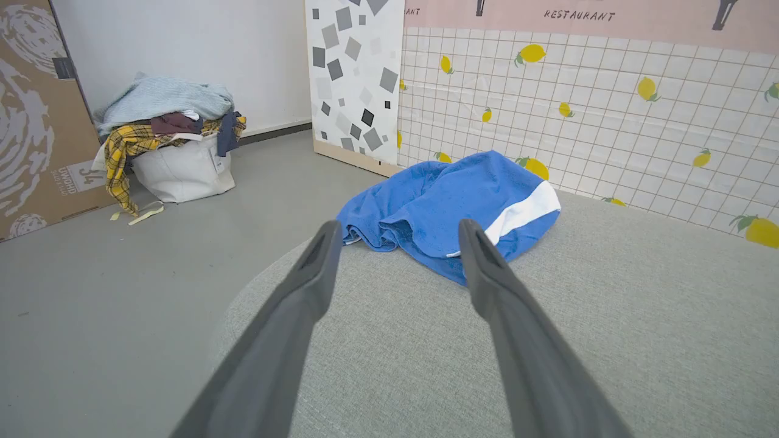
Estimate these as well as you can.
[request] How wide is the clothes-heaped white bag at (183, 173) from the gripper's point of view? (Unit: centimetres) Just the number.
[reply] 22
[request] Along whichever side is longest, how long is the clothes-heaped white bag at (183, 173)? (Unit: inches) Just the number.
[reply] 14
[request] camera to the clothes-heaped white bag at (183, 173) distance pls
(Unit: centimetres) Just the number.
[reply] 112
